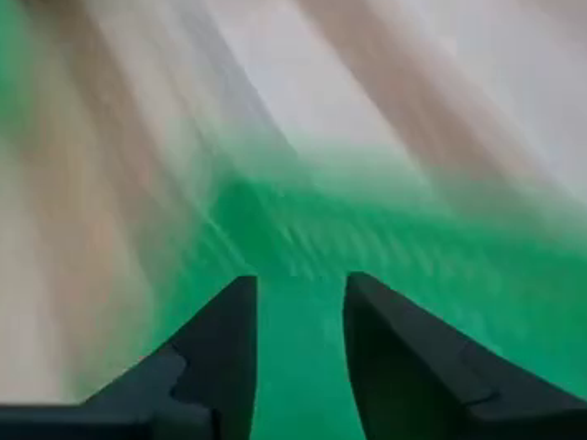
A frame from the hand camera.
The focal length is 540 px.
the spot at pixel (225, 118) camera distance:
0.295m.
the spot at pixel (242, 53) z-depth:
0.319m.
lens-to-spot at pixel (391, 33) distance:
0.314m.
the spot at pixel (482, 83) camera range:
0.289m.
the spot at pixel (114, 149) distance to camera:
0.292m.
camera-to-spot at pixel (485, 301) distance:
0.230m.
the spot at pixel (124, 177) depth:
0.282m.
